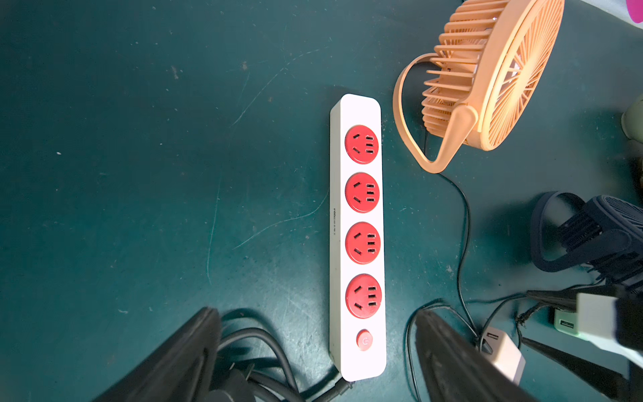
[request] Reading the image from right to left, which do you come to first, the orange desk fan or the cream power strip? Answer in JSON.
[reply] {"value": "the orange desk fan"}
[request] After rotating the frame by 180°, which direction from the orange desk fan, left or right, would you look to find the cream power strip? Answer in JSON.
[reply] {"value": "right"}
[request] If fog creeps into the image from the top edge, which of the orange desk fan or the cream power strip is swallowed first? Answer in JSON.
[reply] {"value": "the orange desk fan"}
